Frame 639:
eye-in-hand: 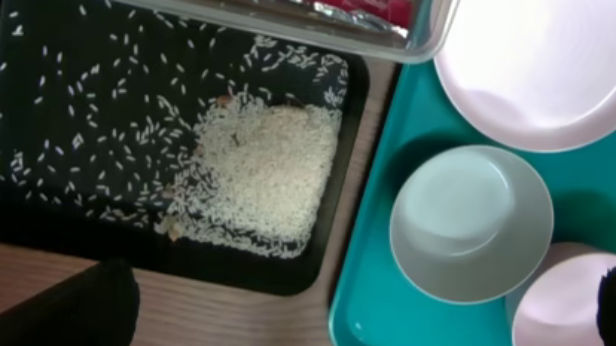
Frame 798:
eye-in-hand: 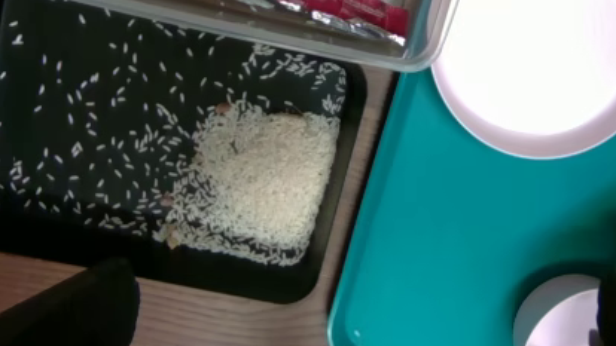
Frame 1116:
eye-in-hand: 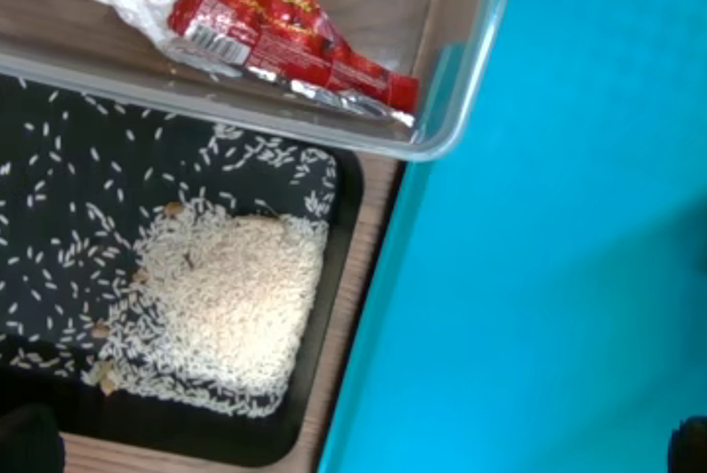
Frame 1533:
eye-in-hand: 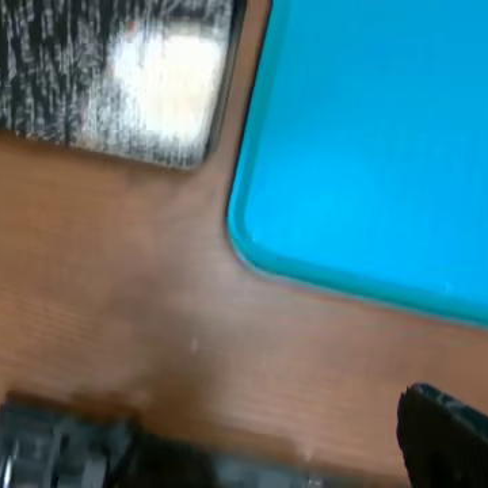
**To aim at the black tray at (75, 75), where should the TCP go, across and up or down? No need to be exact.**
left by 10 cm, up by 4 cm

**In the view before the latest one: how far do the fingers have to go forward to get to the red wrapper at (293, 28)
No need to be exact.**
about 27 cm

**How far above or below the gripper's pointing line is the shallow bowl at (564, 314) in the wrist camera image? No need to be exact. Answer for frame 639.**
down by 25 cm

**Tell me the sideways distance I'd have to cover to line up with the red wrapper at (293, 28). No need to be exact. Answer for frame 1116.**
left by 4 cm

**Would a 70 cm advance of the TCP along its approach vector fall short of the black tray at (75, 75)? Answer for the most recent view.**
no

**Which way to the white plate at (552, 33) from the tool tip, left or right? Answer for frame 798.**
right

